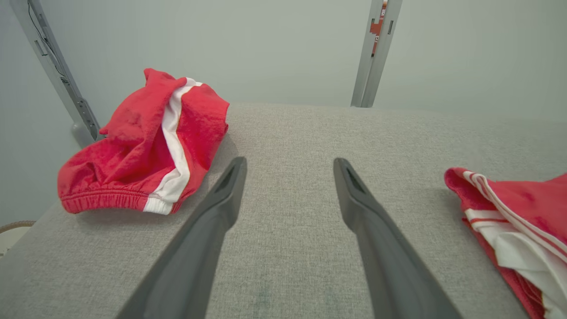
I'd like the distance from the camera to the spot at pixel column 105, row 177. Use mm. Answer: 195 mm.
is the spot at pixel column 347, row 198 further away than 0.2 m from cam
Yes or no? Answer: No.
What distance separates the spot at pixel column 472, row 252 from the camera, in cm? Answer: 18.1 cm.
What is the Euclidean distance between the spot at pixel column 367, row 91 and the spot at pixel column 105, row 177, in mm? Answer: 708 mm.
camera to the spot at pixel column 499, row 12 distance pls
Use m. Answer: 0.548 m.
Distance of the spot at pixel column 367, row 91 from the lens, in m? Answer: 0.703 m.
